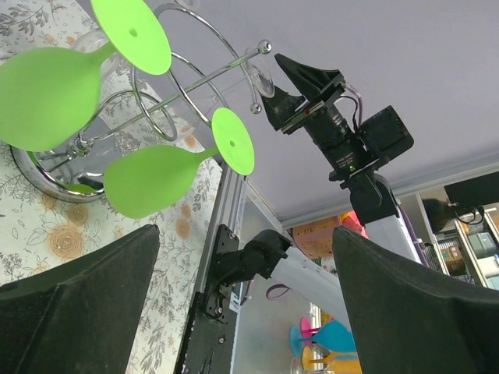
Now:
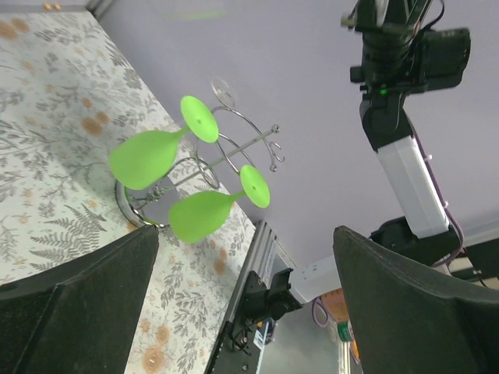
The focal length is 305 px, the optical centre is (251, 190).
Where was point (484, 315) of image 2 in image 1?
on the gripper
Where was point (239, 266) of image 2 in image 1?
[207, 222]
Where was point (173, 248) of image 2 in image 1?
[119, 219]
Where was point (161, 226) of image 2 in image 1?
[98, 192]
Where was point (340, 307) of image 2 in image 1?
[313, 244]
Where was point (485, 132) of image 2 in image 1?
out of view
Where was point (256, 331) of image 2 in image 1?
[231, 293]
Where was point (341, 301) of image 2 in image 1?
[313, 239]
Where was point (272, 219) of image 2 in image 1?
hidden
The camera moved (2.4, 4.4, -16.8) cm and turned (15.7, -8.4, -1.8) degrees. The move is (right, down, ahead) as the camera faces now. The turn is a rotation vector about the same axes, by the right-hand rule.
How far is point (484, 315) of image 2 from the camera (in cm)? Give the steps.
Same point in image 1: it moves with the camera, so can't triangulate
Estimated depth: about 5.3 cm
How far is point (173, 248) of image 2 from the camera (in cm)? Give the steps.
Same point in image 1: (119, 219)
Lens distortion: small
Corrected for the turn = (119, 219) rotated by (-15.7, 8.4, 1.8) degrees = (161, 300)
Parallax in y = 300 - 248 = 52 px
Pixels from centre = 300 - 190 = 110 px
Depth = (focal length * move down - pixels from centre * move ahead) / parallax = (305 * 4.4 - 110 * (-16.8)) / 52 = (1342 - (-1848)) / 52 = 3190 / 52 = 61.3 cm
